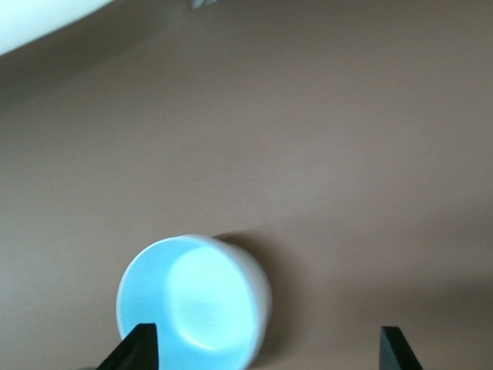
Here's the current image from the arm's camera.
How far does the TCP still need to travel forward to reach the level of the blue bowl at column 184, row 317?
17.1 cm
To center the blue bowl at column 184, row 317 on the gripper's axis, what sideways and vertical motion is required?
left 9.0 cm; down 7.0 cm
